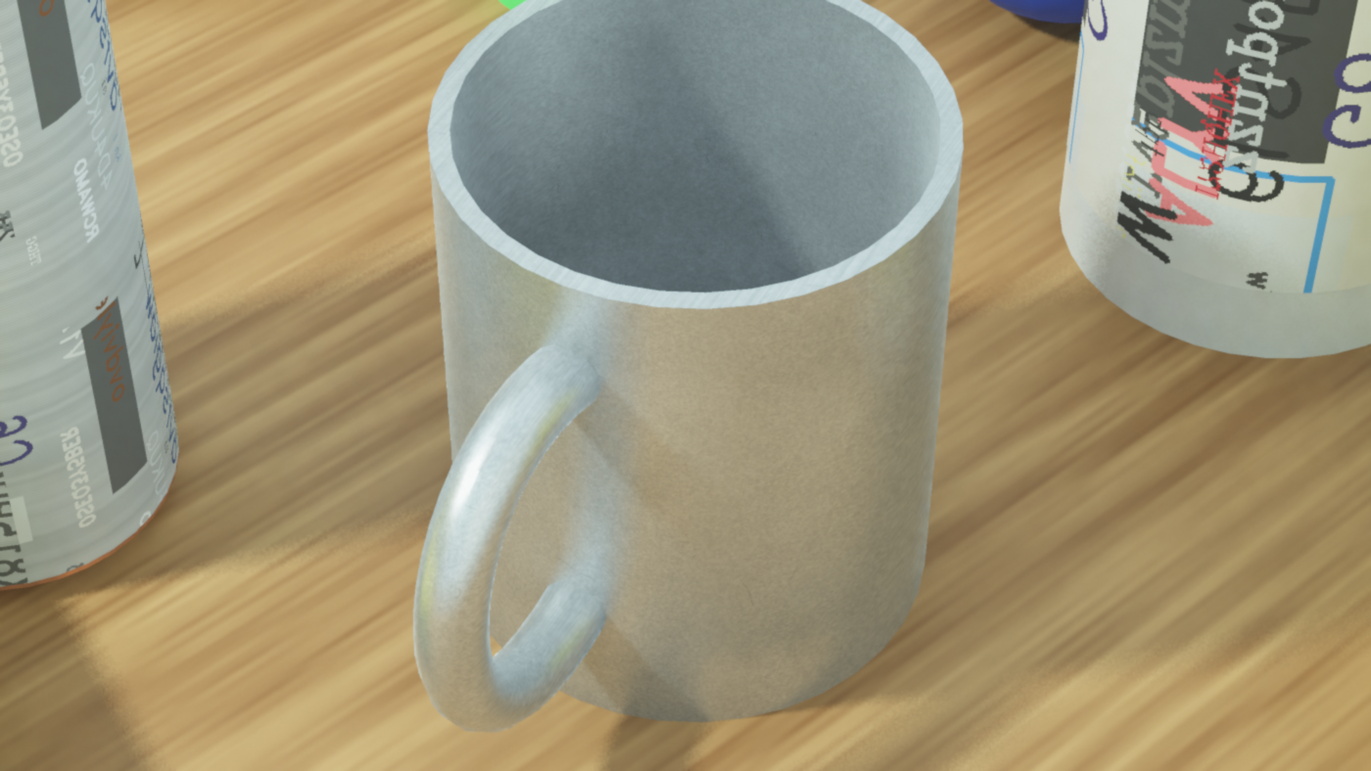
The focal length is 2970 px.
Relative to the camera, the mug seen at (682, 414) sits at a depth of 39 cm.
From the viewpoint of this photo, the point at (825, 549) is 42 cm away.
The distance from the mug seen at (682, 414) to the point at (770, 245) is 8 cm.
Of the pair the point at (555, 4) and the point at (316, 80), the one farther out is the point at (316, 80).
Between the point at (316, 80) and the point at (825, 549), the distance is 17 cm.
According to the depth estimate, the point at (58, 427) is 43 cm from the camera.
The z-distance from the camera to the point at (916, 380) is 41 cm.
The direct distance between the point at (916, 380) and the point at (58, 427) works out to 13 cm.
